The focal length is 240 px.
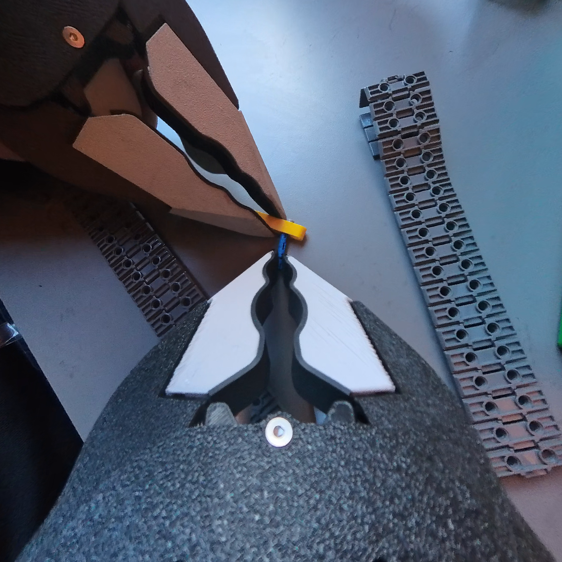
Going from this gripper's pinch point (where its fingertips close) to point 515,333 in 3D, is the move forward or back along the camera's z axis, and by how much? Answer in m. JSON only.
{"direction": "back", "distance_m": 0.029}

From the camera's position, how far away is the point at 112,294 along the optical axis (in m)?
0.163

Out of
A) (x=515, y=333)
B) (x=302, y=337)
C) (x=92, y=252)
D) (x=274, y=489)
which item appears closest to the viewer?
(x=274, y=489)

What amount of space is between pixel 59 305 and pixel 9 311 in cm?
3.9

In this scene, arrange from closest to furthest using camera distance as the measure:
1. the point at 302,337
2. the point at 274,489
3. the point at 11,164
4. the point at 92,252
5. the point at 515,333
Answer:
1. the point at 274,489
2. the point at 302,337
3. the point at 515,333
4. the point at 92,252
5. the point at 11,164

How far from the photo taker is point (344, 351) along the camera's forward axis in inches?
2.96

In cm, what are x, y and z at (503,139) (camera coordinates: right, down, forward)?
(14.6, -9.3, 15.5)

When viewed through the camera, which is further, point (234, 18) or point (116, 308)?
point (234, 18)

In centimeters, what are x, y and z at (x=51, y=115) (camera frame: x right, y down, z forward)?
(-8.5, -6.2, 8.8)

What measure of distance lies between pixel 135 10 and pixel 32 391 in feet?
0.748

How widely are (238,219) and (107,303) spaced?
11.2 cm

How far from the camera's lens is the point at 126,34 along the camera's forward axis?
3.65 inches

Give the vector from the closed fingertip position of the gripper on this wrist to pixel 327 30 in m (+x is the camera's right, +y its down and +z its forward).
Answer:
(0.038, -0.188, 0.038)

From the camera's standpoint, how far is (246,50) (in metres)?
0.196

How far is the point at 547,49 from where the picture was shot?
0.541ft

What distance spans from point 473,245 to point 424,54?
0.153 metres

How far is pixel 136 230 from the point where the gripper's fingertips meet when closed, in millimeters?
104

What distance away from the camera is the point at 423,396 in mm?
63

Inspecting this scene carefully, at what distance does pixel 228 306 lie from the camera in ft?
0.308

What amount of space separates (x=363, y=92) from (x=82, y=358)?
0.258 metres

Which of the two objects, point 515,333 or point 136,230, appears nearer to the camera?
point 515,333

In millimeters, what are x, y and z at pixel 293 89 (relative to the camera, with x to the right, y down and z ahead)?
(9, -148, 183)

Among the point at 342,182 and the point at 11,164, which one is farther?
the point at 11,164

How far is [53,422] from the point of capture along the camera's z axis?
0.166 metres

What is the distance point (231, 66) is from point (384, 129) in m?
0.141

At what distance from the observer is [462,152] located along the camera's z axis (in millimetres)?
157

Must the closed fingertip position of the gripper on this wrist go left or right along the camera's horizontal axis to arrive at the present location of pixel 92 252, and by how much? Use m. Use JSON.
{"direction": "left", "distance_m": 0.137}
